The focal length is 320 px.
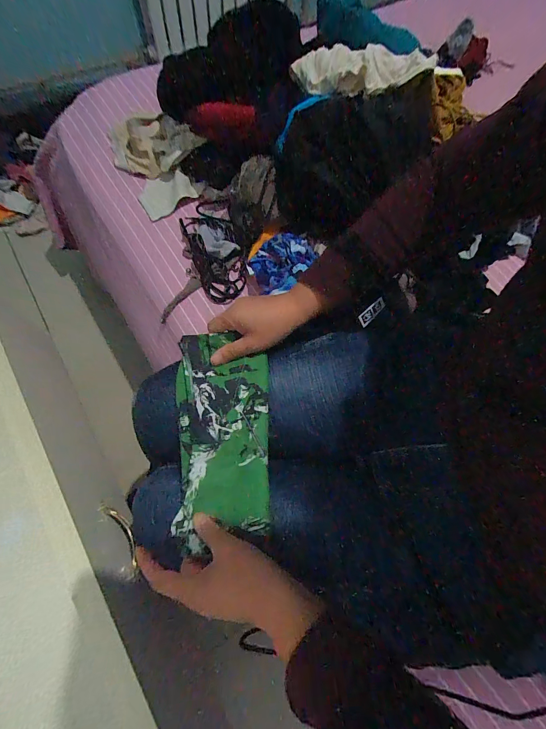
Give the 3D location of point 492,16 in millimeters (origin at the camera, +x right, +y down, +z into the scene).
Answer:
(483, -764, 709)

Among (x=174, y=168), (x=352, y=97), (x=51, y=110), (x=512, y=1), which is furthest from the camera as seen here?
(x=51, y=110)

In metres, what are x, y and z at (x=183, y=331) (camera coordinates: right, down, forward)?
(-0.158, -0.058, 0.560)

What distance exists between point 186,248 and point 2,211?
100.1 centimetres

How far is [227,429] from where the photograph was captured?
36.3 centimetres

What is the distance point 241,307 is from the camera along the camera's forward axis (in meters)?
0.377

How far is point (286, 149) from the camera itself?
49.5cm

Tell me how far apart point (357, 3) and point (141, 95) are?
55.1cm

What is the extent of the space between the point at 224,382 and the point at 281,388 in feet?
0.219

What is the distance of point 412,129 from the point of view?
48.0 cm

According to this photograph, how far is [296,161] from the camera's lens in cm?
50.1

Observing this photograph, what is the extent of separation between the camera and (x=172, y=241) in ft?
1.957

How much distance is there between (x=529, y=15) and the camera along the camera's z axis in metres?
0.734

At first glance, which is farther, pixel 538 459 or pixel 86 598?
pixel 86 598

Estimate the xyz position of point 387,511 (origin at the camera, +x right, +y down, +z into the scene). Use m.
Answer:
(0.117, 0.151, 0.326)

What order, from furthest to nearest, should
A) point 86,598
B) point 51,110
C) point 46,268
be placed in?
1. point 46,268
2. point 51,110
3. point 86,598

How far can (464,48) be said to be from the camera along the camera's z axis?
73.2 cm

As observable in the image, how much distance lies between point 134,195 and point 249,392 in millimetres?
520

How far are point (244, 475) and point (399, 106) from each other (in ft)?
1.720

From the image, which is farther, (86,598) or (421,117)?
(421,117)

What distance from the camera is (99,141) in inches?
26.48

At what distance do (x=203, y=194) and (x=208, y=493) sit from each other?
542mm

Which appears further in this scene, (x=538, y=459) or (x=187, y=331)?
(x=187, y=331)
